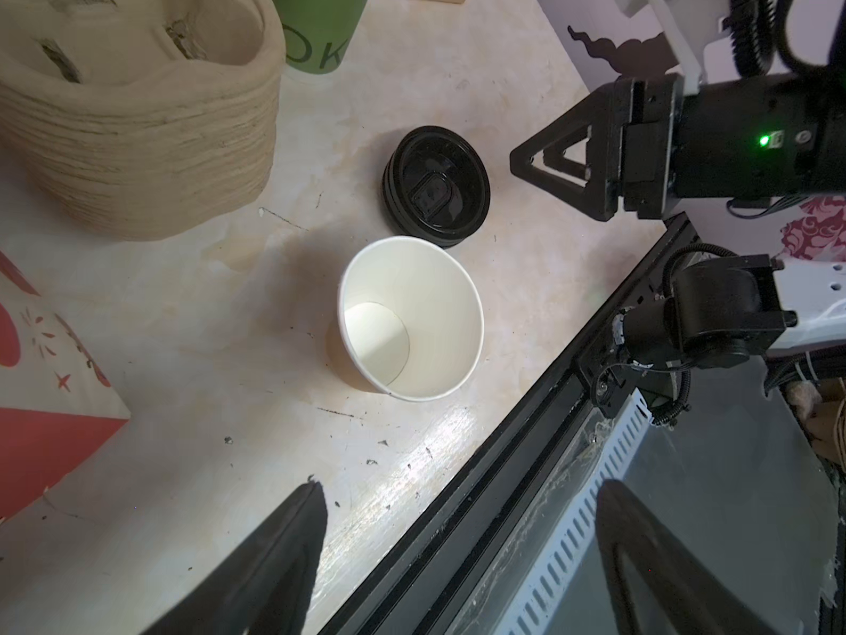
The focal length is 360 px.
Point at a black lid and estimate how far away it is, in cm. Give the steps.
Position in the image: (436, 185)
Opposite edges: (386, 167), (489, 204)
Apparent size = √((489 - 386)² + (204 - 167)²) = 109 px
Actual size ≈ 9.3 cm
Distance = focal length × actual size / apparent size = 360 × 9.3 / 109 = 30.7 cm
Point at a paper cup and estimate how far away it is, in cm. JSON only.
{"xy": [411, 313], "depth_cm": 27.4}
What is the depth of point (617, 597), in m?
0.085
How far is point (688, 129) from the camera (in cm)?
19.1
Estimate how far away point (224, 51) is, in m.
0.168
